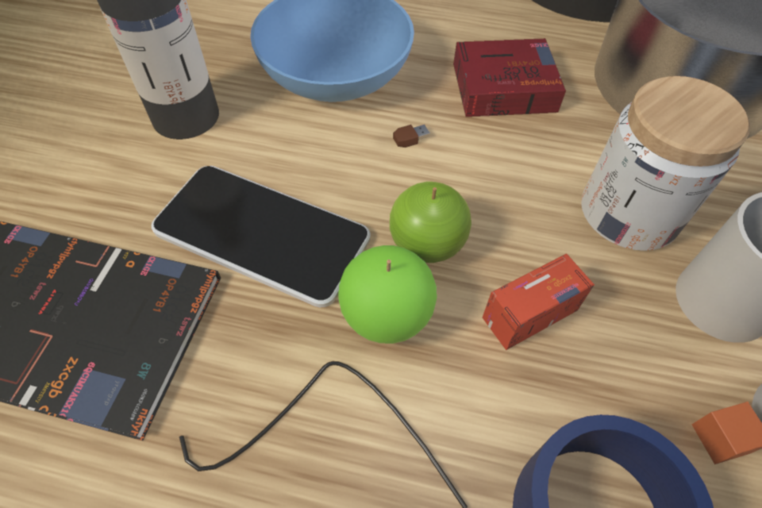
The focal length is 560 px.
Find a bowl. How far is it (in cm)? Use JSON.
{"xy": [332, 45], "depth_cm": 55.6}
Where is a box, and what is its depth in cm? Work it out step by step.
Location: (536, 301)
Edge pixels: (488, 326), (584, 273)
Span in the image = √((584 - 488)² + (326 - 273)²) = 110 px
True span ≈ 7.3 cm
Depth = focal length × true span / span in the image = 560 × 7.3 / 110 = 37.2 cm
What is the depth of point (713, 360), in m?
0.380
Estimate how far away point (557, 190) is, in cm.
46.2
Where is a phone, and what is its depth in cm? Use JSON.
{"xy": [263, 234], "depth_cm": 42.4}
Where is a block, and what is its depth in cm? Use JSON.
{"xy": [730, 432], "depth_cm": 32.7}
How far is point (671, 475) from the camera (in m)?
0.303
